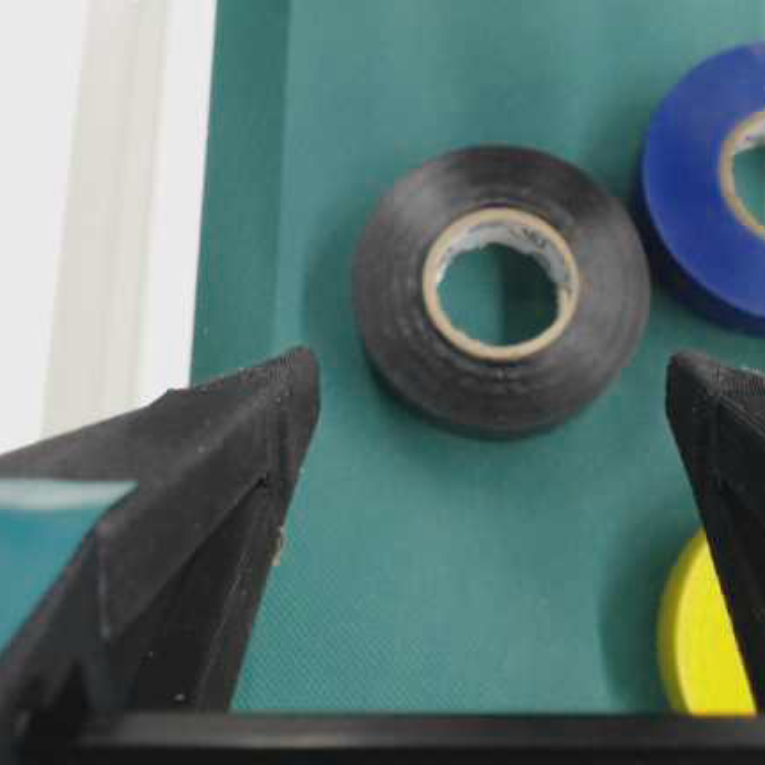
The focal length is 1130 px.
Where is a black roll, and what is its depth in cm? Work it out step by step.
Pixel: (517, 197)
Opposite edges: (389, 194), (606, 382)
Apparent span = sqrt((606 - 389)^2 + (382 - 194)^2) = 287 px
Real span: about 6.8 cm
Distance = focal length * real span / apparent span = 1130 * 6.8 / 287 = 26.8 cm
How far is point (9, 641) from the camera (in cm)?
8.5
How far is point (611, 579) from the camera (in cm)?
26.6
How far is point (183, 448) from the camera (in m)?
0.12
